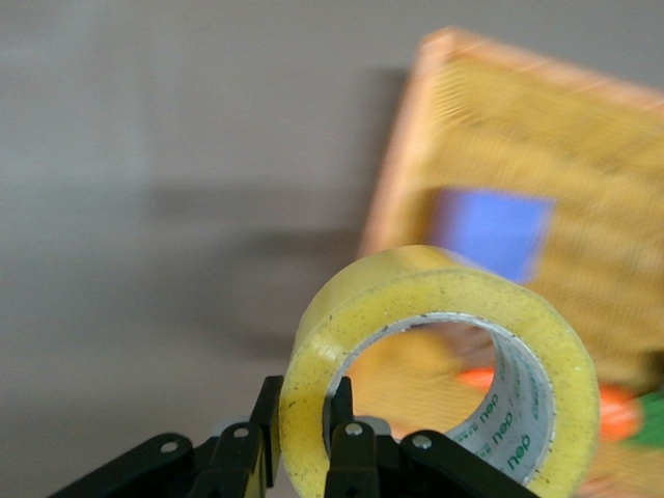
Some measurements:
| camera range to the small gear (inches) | Small gear not found. |
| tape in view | Yes. |
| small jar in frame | No. |
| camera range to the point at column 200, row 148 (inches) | 13.3 |
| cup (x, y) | No cup in this image. |
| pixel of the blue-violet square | column 490, row 229 |
